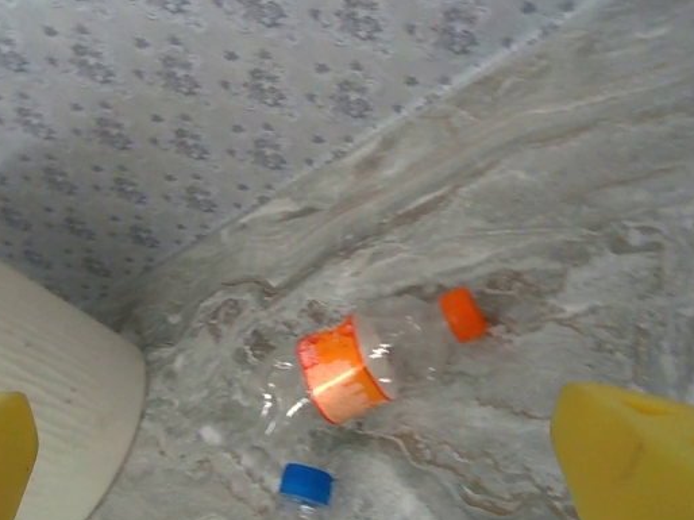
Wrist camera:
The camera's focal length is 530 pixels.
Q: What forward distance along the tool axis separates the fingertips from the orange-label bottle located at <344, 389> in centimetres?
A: 17.0 cm
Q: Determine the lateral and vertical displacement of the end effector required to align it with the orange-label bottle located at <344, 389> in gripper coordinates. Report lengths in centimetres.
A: right by 3.4 cm; down by 15.7 cm
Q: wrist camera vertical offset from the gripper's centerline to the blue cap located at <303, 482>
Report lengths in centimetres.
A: down by 19.4 cm
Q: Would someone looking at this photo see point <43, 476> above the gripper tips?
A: no
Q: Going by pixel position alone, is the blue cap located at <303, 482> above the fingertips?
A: no
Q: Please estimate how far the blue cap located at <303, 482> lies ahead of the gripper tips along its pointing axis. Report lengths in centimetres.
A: 13.5 cm
